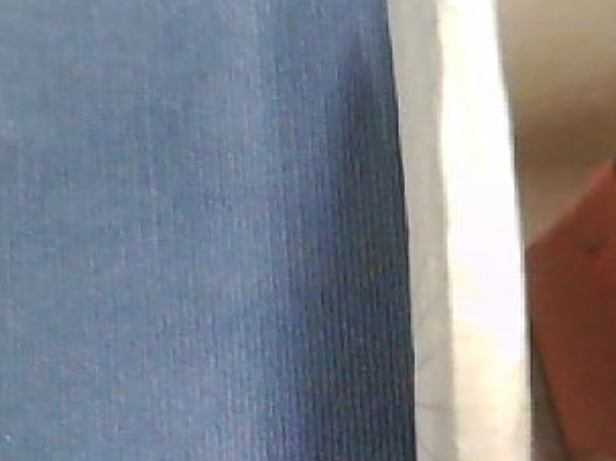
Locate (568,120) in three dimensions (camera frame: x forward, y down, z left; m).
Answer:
(0.315, -0.035, -0.082)

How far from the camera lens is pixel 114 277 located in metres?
0.321

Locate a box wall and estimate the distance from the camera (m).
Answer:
[466,352], 0.115 m

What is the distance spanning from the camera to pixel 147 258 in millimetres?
321

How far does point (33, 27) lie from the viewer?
33.8 cm

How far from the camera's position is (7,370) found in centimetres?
31.9

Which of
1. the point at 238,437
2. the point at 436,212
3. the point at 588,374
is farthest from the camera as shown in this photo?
the point at 238,437

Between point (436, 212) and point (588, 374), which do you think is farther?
point (588, 374)

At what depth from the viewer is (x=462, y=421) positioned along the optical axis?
0.114 metres

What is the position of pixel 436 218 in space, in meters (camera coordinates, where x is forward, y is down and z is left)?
(0.123, -0.002, -0.016)

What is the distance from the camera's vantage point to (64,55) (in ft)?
1.100

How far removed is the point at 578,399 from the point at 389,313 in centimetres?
7.5

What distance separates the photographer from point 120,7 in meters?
0.336

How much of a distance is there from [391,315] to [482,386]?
0.196 m

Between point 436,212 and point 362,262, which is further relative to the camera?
point 362,262

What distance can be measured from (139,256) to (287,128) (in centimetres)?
6.1

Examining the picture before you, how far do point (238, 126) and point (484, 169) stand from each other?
0.213 metres

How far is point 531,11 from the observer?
12.59 inches
